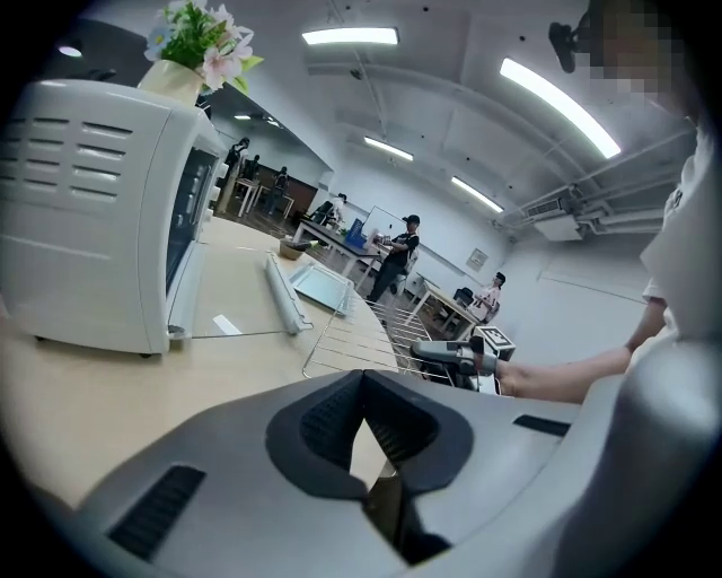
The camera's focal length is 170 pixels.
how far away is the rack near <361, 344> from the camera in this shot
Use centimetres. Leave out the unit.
42.8
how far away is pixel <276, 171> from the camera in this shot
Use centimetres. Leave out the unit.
400.1
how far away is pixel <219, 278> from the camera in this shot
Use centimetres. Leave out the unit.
32.4
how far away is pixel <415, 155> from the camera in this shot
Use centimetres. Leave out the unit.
337.3
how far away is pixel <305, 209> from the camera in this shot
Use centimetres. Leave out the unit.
472.9
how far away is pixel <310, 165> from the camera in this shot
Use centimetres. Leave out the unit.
438.1
